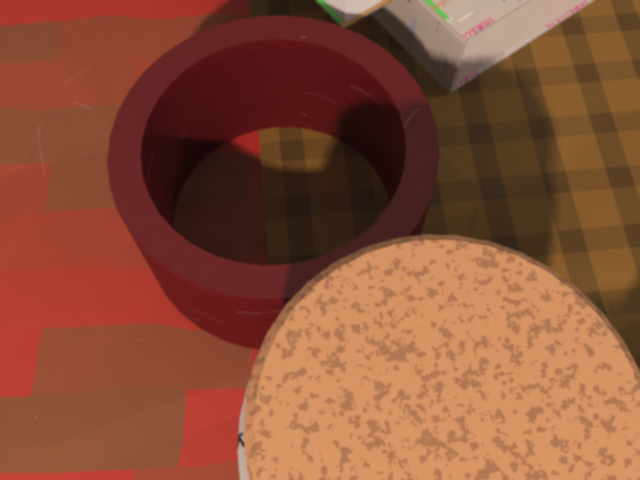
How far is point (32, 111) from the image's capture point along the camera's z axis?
0.271m

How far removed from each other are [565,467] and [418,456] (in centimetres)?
2.3

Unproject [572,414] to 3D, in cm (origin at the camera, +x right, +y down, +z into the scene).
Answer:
(4.1, 2.8, 11.6)

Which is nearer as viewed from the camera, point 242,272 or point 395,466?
point 395,466

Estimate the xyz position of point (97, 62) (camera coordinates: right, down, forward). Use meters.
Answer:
(-0.088, -0.070, 0.281)

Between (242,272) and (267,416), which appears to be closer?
(267,416)

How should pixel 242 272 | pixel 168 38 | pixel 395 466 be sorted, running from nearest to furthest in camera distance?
1. pixel 395 466
2. pixel 242 272
3. pixel 168 38

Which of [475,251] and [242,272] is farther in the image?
[242,272]

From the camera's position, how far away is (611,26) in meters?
0.283

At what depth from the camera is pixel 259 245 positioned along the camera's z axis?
9.73 inches

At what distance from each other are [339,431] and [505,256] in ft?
0.141

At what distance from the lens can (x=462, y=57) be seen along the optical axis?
0.253 m

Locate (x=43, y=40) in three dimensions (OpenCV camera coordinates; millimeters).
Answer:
(-111, -80, 286)

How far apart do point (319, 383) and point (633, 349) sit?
0.487ft

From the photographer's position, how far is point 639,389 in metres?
0.118

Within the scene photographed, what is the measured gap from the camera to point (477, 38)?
25.3cm

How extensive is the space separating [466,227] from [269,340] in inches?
5.46

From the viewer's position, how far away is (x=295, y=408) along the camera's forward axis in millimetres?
117

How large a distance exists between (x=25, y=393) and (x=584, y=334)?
0.176 m

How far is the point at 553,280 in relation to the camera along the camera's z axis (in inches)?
4.97

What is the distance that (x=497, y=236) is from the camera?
9.64 inches

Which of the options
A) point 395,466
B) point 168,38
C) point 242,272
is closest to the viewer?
point 395,466

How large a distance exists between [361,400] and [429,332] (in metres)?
0.017
